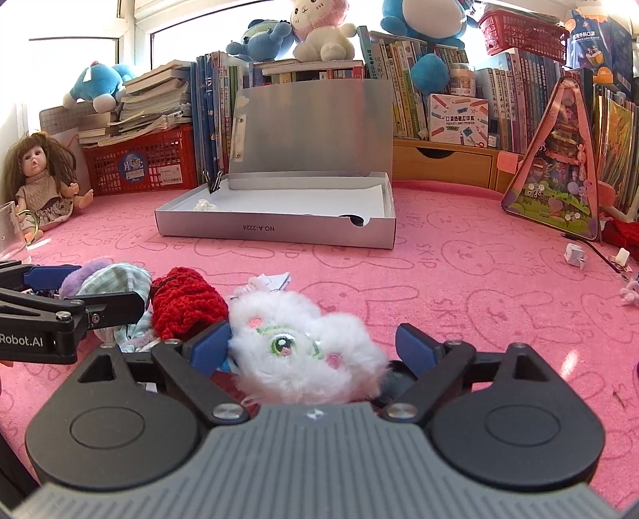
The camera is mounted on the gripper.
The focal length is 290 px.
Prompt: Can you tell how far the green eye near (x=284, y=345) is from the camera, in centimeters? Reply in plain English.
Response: It's about 13.6 cm away.

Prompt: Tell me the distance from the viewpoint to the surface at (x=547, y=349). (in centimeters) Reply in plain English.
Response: Around 16.0 cm.

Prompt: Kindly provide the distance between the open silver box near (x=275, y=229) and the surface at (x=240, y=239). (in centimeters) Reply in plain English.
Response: Approximately 4.7 cm.

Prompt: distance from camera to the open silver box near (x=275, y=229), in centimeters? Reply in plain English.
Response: 31.6 cm.

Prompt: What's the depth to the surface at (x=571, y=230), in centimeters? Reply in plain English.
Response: I'd say 33.6 cm.

